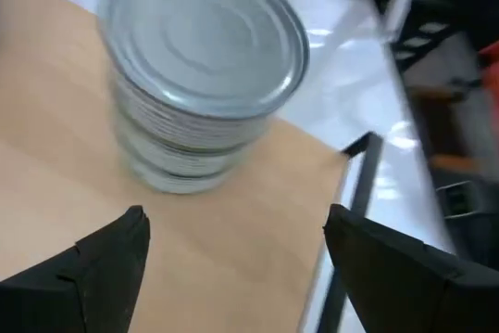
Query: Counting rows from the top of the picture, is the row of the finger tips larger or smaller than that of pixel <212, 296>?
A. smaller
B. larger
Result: A
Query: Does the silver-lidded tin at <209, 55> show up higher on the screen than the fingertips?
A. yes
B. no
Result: A
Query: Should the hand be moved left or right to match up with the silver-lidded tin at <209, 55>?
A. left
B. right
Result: A
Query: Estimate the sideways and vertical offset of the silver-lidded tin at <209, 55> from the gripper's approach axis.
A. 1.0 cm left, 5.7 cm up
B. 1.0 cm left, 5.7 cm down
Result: A
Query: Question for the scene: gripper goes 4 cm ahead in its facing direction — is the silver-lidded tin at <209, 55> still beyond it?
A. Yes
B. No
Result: B
